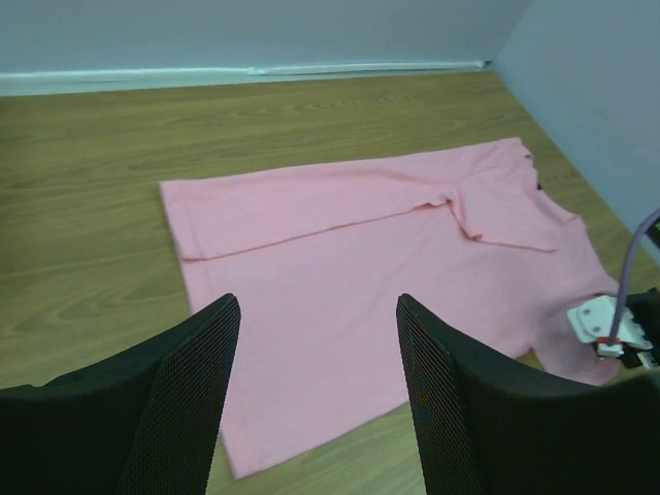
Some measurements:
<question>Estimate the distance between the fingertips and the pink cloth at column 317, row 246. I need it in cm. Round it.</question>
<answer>About 35 cm</answer>
